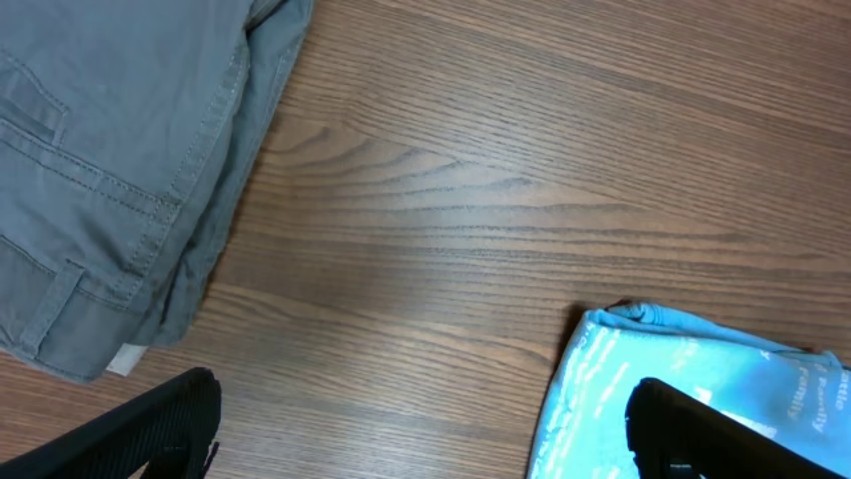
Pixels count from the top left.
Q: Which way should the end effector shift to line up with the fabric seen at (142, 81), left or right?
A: Left, no doubt.
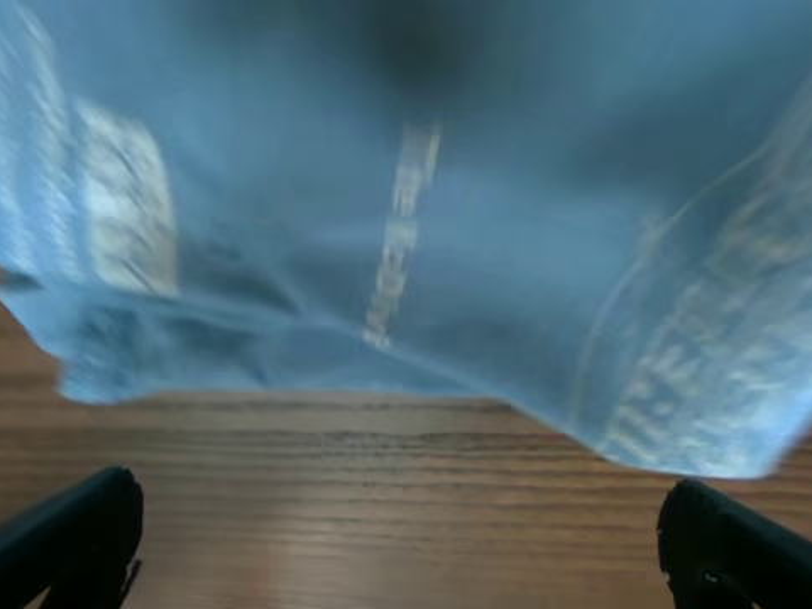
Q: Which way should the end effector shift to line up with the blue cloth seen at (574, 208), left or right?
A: Right, no doubt.
